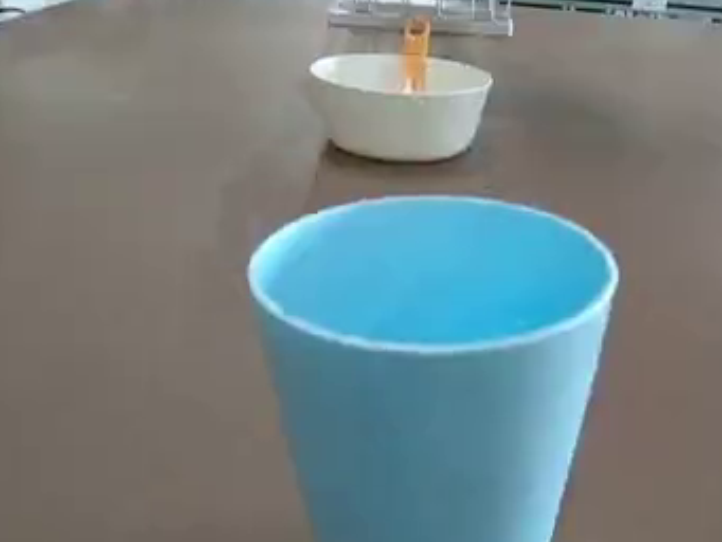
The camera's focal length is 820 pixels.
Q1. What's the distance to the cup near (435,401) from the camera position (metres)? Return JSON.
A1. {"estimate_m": 0.144}

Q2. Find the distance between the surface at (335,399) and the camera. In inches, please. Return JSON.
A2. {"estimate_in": 6.0}

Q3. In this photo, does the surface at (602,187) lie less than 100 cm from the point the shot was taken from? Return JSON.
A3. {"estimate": true}

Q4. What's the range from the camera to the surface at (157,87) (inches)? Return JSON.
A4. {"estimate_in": 27.3}

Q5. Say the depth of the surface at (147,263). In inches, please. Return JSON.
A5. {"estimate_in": 14.9}

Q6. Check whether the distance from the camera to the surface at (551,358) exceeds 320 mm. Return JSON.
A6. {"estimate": false}

